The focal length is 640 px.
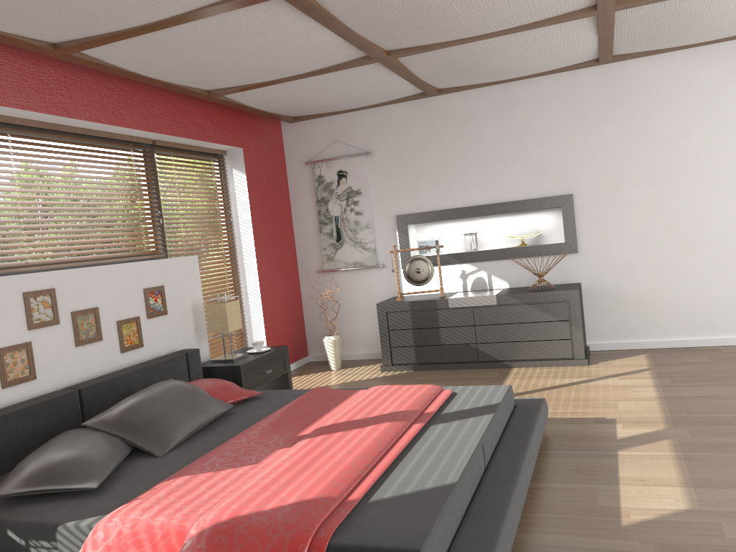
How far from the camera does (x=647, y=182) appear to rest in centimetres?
527

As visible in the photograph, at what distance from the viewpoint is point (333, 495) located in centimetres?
212

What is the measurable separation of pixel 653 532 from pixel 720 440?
3.58 ft

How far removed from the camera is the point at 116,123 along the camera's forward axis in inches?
165

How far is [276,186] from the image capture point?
6178 millimetres

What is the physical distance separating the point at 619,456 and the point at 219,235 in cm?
378

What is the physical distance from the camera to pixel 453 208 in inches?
231

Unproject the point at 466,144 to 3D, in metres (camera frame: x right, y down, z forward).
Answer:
(0.89, -1.18, 5.76)

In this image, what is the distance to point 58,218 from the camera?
399 cm

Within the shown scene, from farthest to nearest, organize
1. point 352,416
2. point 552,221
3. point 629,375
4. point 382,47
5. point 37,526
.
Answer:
point 552,221
point 629,375
point 382,47
point 352,416
point 37,526

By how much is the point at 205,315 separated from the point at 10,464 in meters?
1.95

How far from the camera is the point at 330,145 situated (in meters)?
6.22

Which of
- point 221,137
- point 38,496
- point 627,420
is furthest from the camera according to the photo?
point 221,137

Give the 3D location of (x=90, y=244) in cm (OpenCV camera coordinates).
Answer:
(-183, -21, 422)

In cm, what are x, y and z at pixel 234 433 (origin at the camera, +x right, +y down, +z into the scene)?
(-66, 77, 313)

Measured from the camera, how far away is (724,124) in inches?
198

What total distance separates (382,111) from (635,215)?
8.01 feet

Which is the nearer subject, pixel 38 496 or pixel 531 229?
pixel 38 496

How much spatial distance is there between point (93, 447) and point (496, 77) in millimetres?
3964

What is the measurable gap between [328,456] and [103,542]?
0.83m

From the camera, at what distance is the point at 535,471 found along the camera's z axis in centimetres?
302

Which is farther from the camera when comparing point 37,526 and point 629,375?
point 629,375
